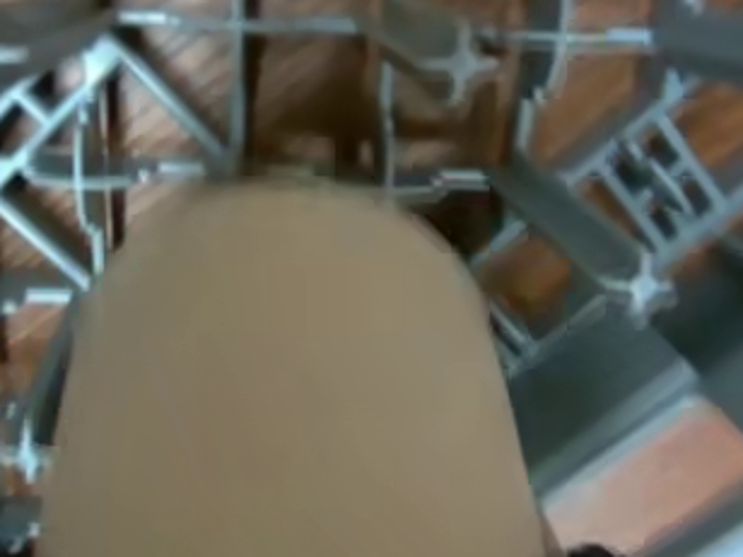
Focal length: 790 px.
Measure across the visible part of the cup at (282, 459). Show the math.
Actual span ≈ 5.1 cm
Opposite edges: (54, 459), (522, 459)
Span in the image = 522 - 54 = 468 px
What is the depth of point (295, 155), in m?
0.206
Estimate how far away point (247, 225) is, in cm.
9.0
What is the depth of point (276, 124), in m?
0.203
